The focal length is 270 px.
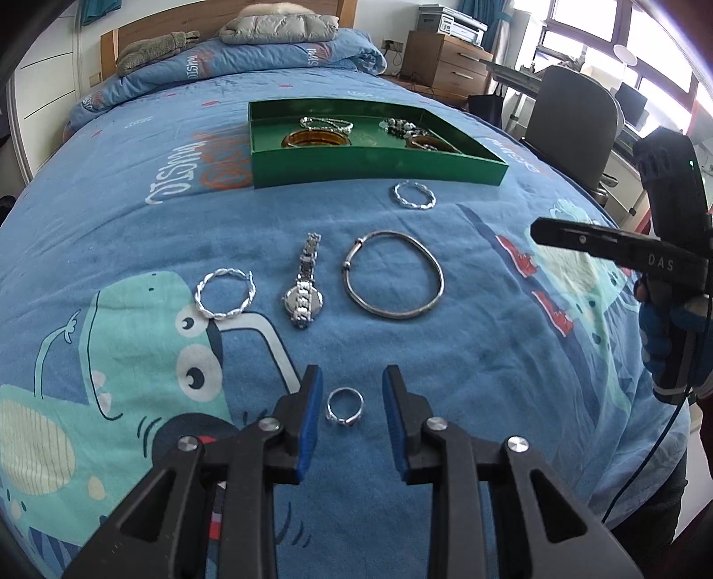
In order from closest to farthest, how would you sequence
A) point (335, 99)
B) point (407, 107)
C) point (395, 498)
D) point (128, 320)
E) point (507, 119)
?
point (395, 498), point (128, 320), point (335, 99), point (407, 107), point (507, 119)

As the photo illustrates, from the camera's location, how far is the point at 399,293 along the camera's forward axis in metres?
0.173

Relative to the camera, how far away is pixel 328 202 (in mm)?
210

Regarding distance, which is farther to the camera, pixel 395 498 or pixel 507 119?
pixel 507 119

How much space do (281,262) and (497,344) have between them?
15.0 centimetres

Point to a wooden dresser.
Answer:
[446,67]

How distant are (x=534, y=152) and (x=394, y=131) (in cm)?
98.6

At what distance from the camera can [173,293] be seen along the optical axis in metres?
0.147

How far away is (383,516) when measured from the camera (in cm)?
9.9

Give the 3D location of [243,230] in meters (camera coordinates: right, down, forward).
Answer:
(-0.079, -0.050, 0.183)

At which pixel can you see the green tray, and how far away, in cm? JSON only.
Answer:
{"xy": [379, 167], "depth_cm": 23.4}

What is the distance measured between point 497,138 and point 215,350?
2.216 feet

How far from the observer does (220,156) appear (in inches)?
9.65

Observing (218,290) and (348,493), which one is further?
(218,290)

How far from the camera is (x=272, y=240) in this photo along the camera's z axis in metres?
0.182

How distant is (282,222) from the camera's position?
192 mm

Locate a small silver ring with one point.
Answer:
(344,405)

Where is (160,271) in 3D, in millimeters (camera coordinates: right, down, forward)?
(-132, -20, 154)

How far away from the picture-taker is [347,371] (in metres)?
0.141

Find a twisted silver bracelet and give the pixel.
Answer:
(225,294)

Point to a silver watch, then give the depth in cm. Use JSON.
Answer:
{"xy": [305, 285], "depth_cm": 16.3}

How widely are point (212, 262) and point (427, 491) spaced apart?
0.185 m

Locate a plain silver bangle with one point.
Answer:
(395, 281)
